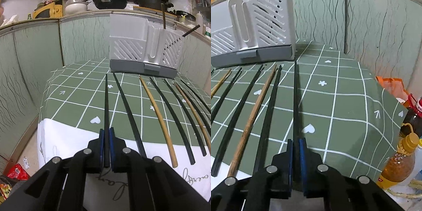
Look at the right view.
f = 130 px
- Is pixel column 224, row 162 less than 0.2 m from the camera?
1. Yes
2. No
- 1. Yes
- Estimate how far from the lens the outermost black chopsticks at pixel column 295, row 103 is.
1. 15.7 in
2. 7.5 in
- 2. 7.5 in
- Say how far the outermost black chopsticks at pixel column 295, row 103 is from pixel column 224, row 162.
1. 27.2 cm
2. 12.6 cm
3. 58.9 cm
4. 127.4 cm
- 2. 12.6 cm
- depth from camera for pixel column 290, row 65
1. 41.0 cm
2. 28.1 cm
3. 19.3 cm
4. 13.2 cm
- 2. 28.1 cm
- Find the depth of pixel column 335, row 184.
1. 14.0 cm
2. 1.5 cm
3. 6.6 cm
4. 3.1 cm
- 3. 6.6 cm
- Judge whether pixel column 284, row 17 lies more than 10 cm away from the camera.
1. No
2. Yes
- 2. Yes
